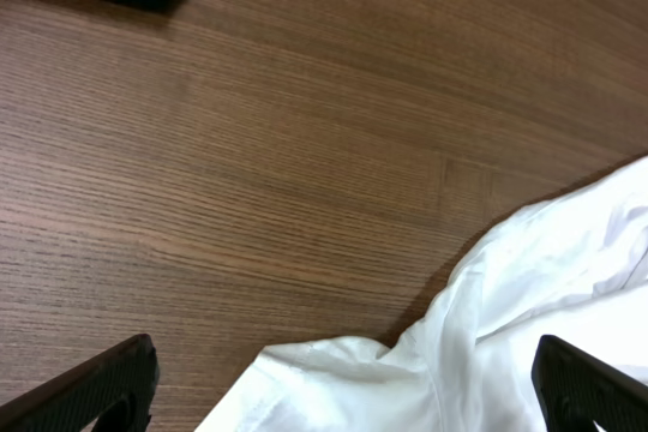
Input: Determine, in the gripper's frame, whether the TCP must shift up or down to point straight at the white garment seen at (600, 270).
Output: It's down in the gripper's frame.
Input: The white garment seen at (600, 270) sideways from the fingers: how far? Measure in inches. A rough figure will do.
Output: My estimate is 7 inches to the right.
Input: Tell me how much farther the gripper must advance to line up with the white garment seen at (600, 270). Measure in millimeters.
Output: The white garment seen at (600, 270): 159 millimeters.
